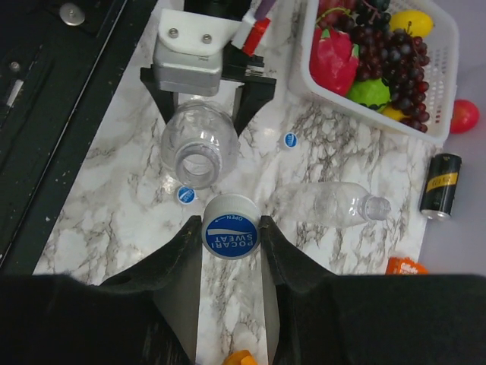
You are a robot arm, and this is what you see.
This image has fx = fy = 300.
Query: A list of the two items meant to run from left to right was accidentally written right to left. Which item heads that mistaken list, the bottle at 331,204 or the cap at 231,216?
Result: The bottle
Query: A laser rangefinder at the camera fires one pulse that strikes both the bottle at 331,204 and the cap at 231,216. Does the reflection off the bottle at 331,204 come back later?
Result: Yes
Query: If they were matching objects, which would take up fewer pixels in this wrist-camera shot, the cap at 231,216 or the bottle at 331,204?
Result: The bottle
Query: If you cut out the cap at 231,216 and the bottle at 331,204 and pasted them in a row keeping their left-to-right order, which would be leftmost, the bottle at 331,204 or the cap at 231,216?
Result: The cap
